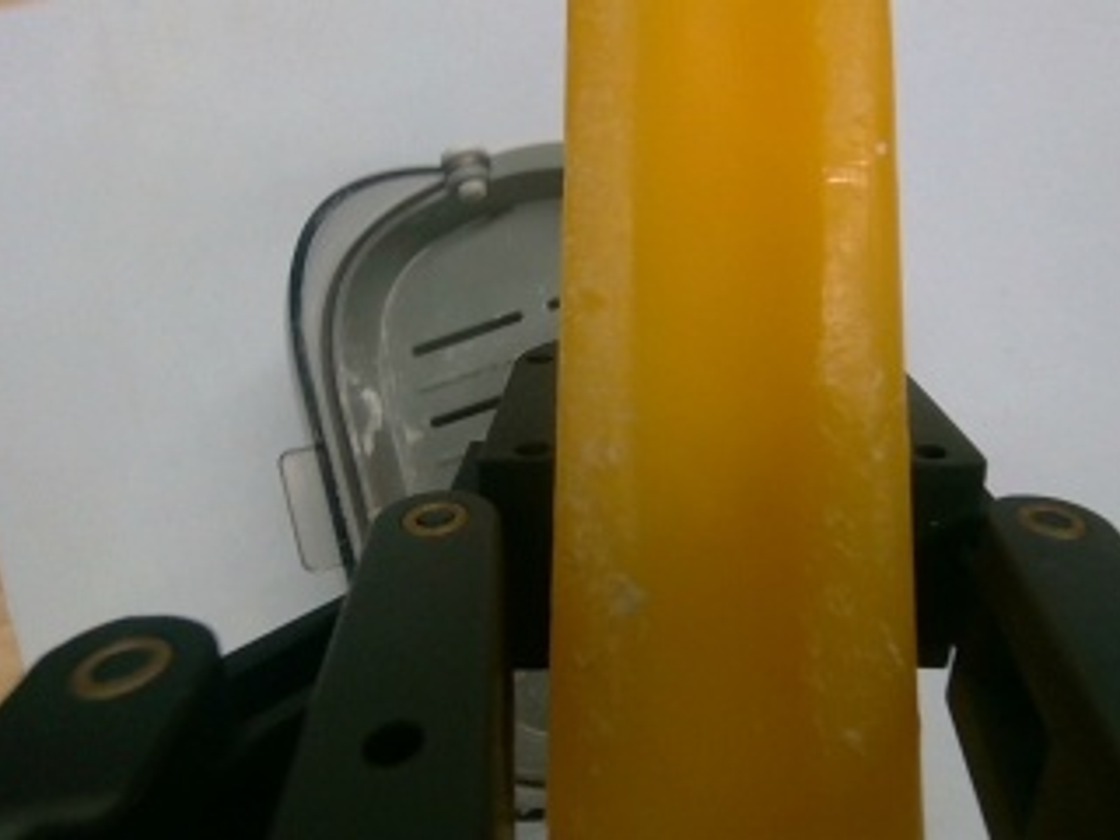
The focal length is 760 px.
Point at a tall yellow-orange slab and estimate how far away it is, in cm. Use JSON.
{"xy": [736, 719], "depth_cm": 7.0}
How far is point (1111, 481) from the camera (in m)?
0.213
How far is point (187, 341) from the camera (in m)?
0.183
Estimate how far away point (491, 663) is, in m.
0.060
